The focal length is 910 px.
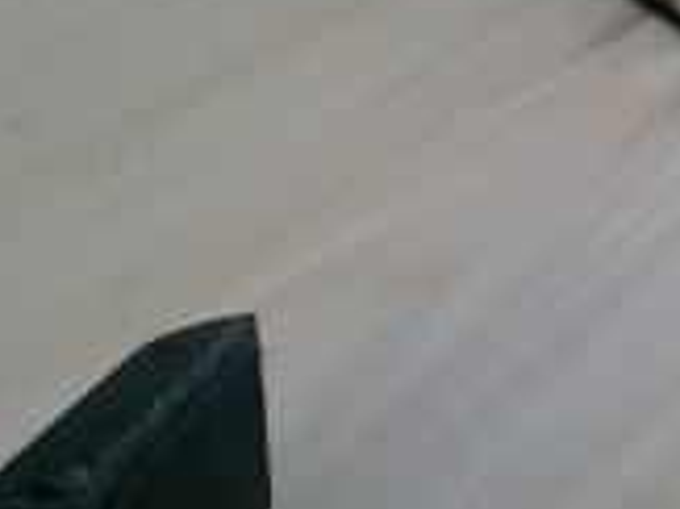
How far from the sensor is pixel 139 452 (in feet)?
0.248

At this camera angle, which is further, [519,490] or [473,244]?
[473,244]

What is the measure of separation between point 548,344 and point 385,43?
0.310 feet

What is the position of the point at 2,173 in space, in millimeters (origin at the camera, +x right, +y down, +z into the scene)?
(-74, -18, 228)

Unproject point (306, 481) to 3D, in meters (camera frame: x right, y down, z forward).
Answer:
(-0.006, 0.041, 0.167)

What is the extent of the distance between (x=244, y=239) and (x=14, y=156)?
0.207 feet

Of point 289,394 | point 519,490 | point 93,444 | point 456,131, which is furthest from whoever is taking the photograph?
point 456,131

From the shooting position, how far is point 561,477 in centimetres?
15.7

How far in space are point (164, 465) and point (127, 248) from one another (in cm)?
13.5

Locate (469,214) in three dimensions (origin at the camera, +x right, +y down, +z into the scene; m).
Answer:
(0.028, -0.008, 0.194)

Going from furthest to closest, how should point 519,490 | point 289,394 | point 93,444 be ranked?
point 289,394
point 519,490
point 93,444

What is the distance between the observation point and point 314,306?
0.189 m

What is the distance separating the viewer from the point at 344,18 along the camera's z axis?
238 millimetres

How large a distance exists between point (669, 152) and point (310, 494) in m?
0.106

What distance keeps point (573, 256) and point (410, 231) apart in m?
0.035

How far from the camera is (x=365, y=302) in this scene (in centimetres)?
18.7

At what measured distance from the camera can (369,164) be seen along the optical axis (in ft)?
0.683

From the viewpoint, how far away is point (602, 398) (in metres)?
0.164

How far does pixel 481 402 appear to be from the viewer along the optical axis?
16.9cm

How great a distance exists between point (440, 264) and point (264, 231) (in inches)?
1.55

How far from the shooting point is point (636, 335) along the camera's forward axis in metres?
0.170

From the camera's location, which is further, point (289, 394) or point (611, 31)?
point (611, 31)

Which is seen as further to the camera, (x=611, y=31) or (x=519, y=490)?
(x=611, y=31)
